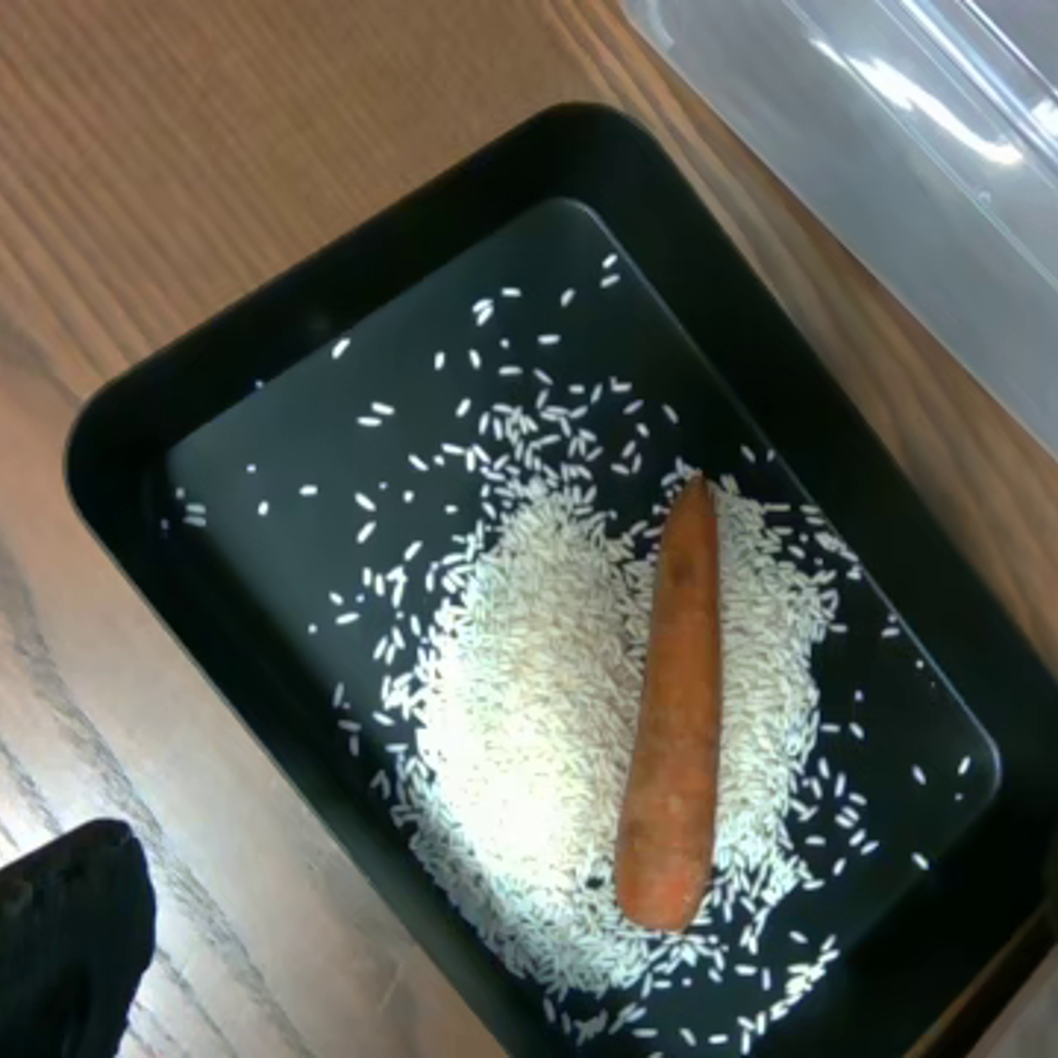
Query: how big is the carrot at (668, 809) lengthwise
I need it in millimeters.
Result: approx. 127 millimeters
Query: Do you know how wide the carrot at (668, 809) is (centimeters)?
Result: approx. 2.2 centimeters
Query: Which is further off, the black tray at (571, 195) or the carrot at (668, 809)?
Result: the black tray
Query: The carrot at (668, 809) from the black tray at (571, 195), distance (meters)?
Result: approx. 0.190 meters
